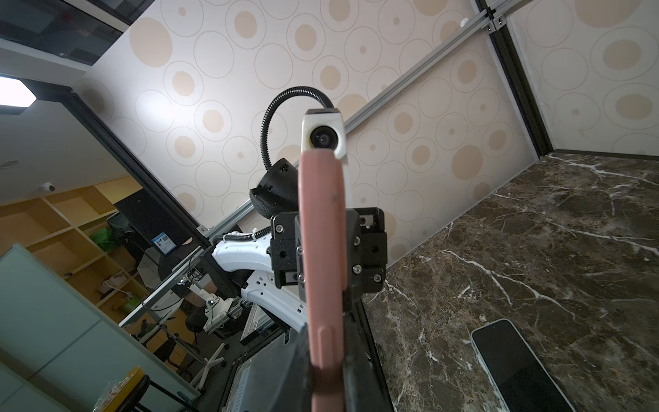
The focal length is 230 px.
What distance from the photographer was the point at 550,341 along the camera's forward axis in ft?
1.208

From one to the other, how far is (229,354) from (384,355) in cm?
55.3

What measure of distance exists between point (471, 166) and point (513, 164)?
0.144 meters

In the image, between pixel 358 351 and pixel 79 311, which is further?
pixel 79 311

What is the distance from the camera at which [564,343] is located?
0.356 m

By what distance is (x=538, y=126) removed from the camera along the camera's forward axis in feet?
2.307

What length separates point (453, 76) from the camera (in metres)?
0.674

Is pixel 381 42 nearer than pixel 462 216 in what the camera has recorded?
Yes

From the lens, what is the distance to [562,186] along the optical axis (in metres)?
0.572

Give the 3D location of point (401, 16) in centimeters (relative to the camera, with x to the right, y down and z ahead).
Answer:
(19.5, -47.8, 62.7)

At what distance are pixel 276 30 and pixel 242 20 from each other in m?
0.088

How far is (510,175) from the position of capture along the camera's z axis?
769 millimetres

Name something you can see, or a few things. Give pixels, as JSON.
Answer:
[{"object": "case", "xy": [323, 250]}]

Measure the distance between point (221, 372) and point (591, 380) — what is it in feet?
1.614

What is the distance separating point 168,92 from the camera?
0.626m

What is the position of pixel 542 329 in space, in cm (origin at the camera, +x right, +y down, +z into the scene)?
(35.8, 19.7, 38.7)

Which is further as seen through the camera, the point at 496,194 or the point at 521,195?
the point at 496,194

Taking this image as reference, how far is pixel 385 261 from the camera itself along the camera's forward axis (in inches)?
8.37
